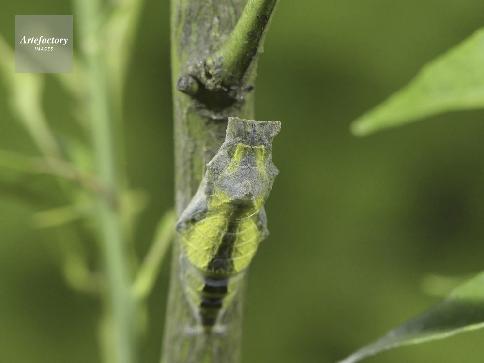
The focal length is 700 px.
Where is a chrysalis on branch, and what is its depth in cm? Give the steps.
Location: (226, 219)
Edge pixels: (200, 323), (255, 121)
Size in pixels = √((255 − 200)² + (323 − 121)²) = 209 px
Actual size ≈ 3.0 cm
Distance from the camera = focal length × actual size / size in pixels = 700 × 3.0 / 209 = 10.0 cm
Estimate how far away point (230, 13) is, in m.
0.103
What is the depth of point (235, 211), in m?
0.096
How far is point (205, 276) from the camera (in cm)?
10.5
